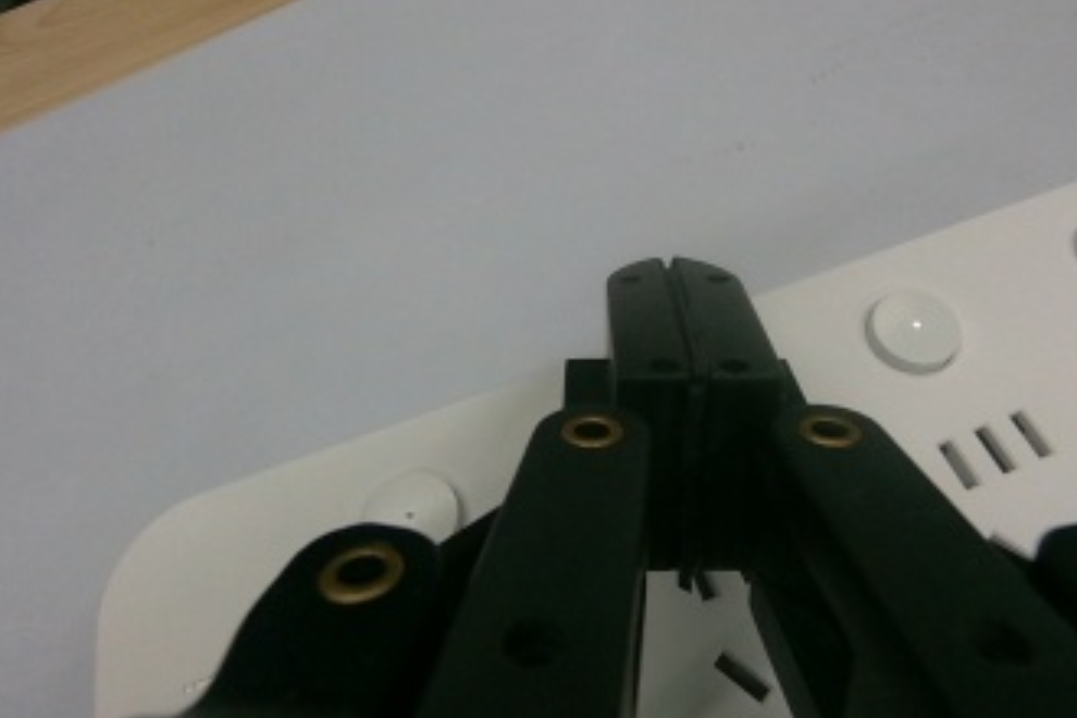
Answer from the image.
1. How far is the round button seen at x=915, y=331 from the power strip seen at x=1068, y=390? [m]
0.025 m
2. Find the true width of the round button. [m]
0.016 m
